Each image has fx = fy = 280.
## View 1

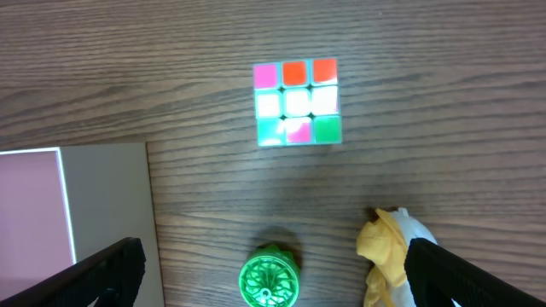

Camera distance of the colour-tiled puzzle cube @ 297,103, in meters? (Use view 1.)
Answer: 0.180 m
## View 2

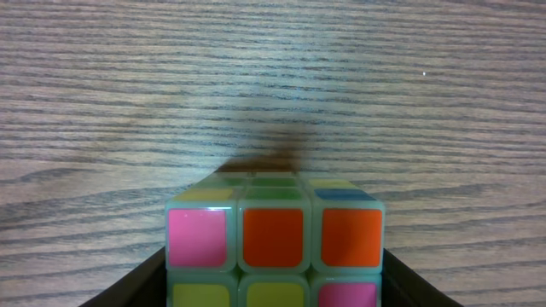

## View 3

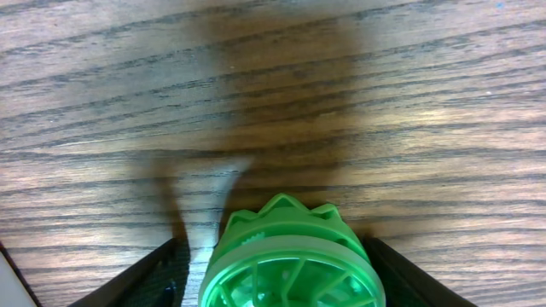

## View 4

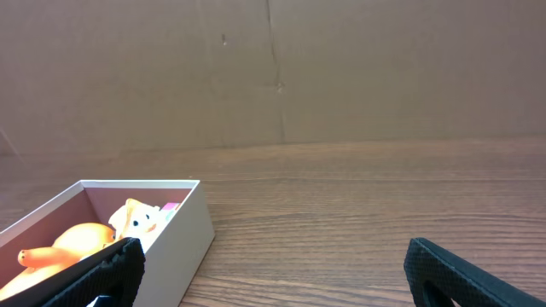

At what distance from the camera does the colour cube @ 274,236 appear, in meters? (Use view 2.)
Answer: 0.068 m
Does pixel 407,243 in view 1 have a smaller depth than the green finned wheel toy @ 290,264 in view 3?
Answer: no
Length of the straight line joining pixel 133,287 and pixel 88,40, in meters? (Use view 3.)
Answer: 0.061 m
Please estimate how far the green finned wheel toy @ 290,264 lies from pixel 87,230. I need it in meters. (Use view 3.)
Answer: 0.071 m
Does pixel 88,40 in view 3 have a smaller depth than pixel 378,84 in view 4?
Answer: yes
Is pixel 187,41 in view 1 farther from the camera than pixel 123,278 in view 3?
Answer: yes
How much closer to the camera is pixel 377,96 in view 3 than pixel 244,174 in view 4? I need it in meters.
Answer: 0.461 m
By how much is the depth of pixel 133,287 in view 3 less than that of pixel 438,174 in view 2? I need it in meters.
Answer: 0.064 m
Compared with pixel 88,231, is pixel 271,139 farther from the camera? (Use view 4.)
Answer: yes
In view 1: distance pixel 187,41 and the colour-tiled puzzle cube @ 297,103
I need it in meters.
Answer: 0.131 m
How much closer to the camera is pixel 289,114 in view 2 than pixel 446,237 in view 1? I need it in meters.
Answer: 0.101 m
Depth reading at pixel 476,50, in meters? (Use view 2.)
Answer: 0.123 m
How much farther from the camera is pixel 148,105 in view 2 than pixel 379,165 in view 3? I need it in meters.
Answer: 0.038 m
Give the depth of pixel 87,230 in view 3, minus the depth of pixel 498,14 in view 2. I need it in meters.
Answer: -0.030 m
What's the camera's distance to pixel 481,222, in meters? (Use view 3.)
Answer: 0.093 m
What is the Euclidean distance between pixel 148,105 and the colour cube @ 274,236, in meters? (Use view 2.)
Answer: 0.087 m
